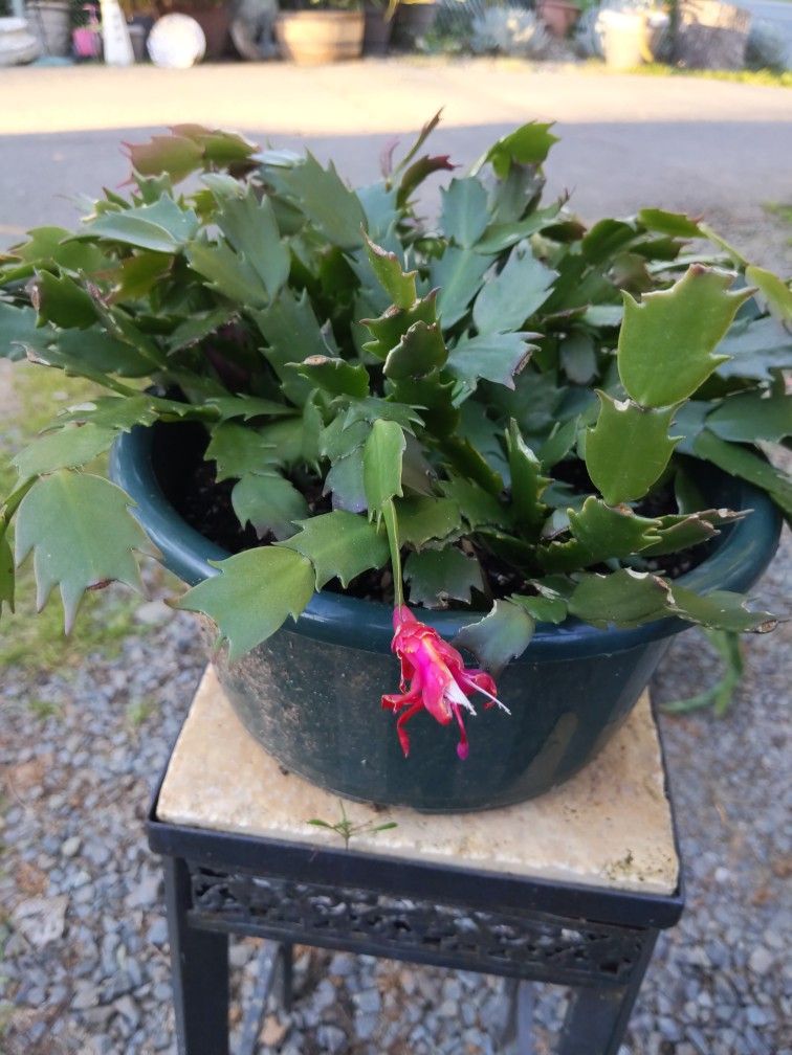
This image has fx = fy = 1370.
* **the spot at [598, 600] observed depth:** 25.1 inches
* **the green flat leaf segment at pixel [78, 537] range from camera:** 25.3 inches
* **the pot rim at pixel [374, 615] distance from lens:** 25.5 inches
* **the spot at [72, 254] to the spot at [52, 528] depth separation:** 5.0 inches
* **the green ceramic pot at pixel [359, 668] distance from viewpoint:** 27.0 inches
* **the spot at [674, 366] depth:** 23.8 inches
